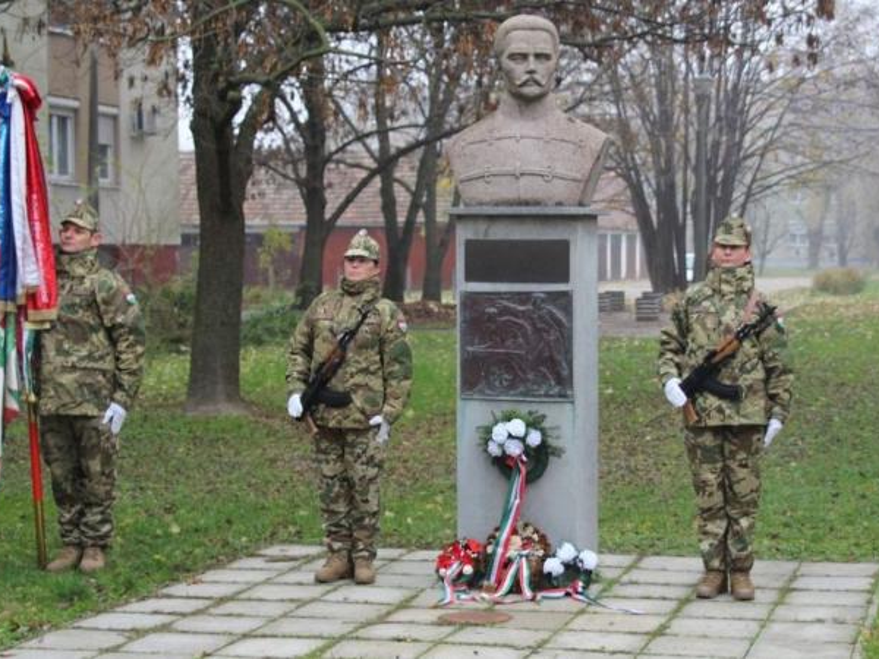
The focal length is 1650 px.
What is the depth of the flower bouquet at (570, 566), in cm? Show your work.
Edges: (542, 564), (599, 564)
True size ≈ 30.2 cm
Size in the image = 599 − 542 = 57 px
Distance = focal length × true size / size in the image = 1650 × 30.2 / 57 = 874.2 cm
